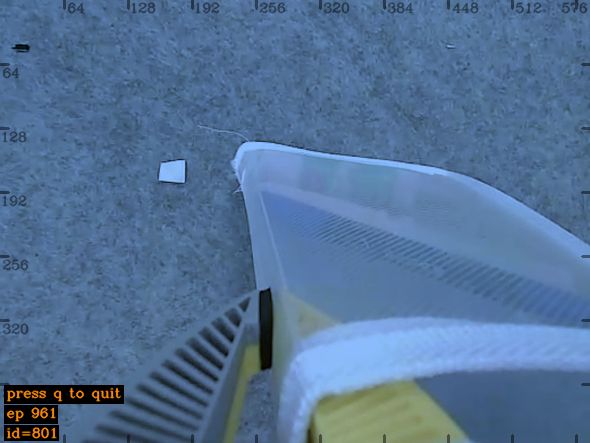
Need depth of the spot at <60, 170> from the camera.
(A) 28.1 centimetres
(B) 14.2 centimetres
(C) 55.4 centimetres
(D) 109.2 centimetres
A
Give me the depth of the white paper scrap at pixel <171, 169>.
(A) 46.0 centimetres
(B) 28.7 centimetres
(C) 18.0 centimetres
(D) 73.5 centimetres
B
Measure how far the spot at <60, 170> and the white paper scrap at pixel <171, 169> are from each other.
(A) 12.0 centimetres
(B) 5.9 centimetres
B
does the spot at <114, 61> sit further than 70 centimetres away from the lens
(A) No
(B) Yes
A
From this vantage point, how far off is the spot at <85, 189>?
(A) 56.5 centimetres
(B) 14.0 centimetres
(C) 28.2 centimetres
C
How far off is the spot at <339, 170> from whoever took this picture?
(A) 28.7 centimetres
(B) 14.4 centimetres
A
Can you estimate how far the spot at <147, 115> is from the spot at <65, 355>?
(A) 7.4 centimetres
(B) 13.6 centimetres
B
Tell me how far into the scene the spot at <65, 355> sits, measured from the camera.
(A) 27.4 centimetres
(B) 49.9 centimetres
A
